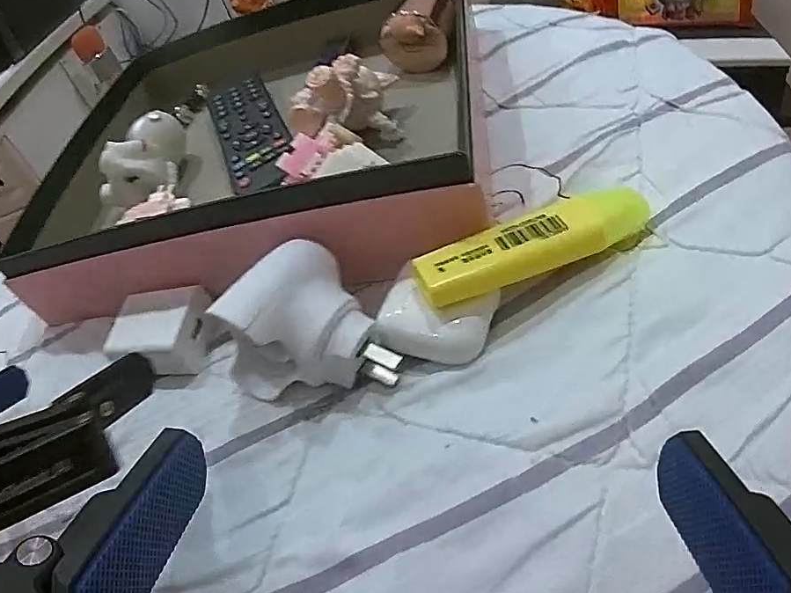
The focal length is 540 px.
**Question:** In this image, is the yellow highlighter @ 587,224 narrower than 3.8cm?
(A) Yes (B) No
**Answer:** A

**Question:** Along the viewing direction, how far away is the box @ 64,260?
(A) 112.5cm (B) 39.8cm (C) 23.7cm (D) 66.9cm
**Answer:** C

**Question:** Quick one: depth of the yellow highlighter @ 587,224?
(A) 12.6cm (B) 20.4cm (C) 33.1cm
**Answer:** B

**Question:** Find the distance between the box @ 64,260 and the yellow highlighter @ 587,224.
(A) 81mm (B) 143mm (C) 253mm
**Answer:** C

